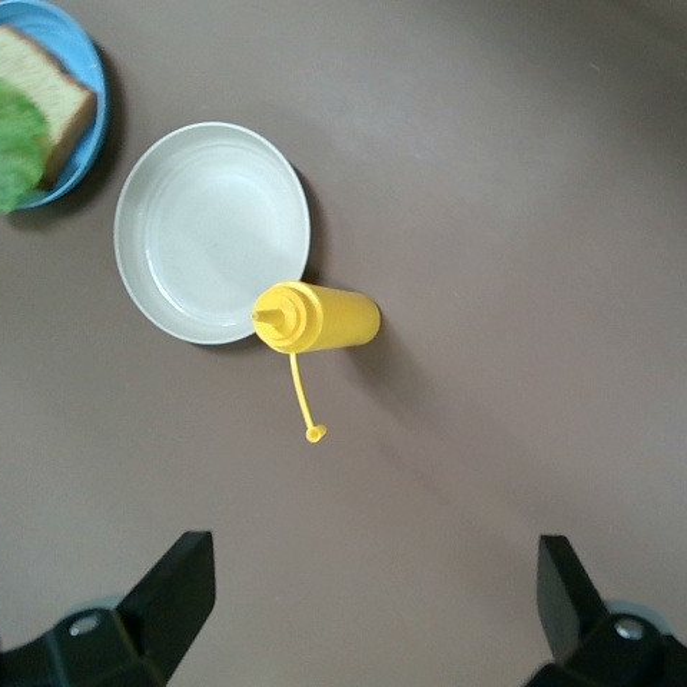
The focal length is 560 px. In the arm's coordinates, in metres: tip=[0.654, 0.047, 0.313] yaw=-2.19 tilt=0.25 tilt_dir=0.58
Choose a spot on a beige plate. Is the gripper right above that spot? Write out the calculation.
Beige plate: at (212, 231)
Going straight down, the gripper lands at: (487, 405)
Error right in the picture ≈ -0.253 m
Error up in the picture ≈ 0.161 m
Picture right, in the arm's axes = (cos(yaw), sin(yaw)) = (cos(-2.19), sin(-2.19)) = (-0.580, -0.814)
Picture up, in the arm's axes = (-sin(yaw), cos(yaw)) = (0.814, -0.580)
Move = error right × picture right + error up × picture up = -0.253 × (-0.580, -0.814) + 0.161 × (0.814, -0.580) = (0.278, 0.113) m
Goal = tip + move = (0.654, 0.047) + (0.278, 0.113) = (0.932, 0.160) m
Length of the move = √(0.278² + 0.113²) = 0.300 m
Lined up (within 0.02 m)? 0.300 ≥ 0.02, so no
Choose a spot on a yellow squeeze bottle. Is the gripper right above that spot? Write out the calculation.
Yellow squeeze bottle: at (322, 317)
Going straight down, the gripper lands at: (487, 405)
Error right in the picture ≈ -0.097 m
Error up in the picture ≈ 0.074 m
Picture right, in the arm's axes = (cos(yaw), sin(yaw)) = (cos(-2.19), sin(-2.19)) = (-0.580, -0.814)
Picture up, in the arm's axes = (-sin(yaw), cos(yaw)) = (0.814, -0.580)
Move = error right × picture right + error up × picture up = -0.097 × (-0.580, -0.814) + 0.074 × (0.814, -0.580) = (0.116, 0.036) m
Goal = tip + move = (0.654, 0.047) + (0.116, 0.036) = (0.770, 0.083) m
Length of the move = √(0.116² + 0.036²) = 0.121 m
Lined up (within 0.02 m)? 0.121 ≥ 0.02, so no
